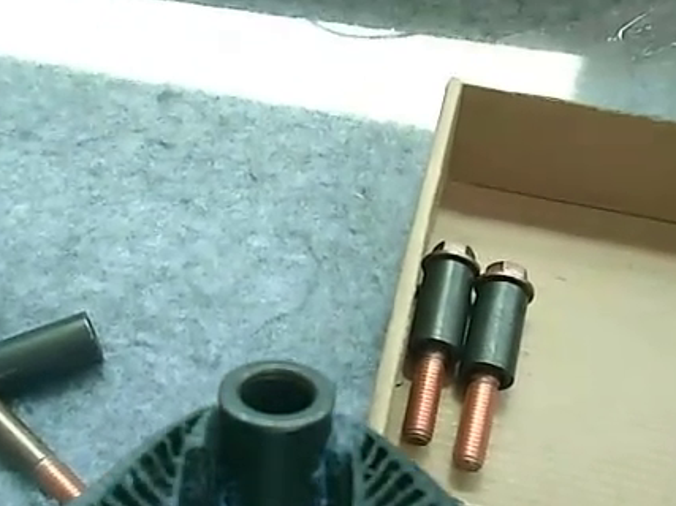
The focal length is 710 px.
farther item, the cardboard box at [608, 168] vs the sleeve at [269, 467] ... cardboard box
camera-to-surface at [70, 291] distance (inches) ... 10.1
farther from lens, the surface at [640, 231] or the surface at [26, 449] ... surface at [640, 231]
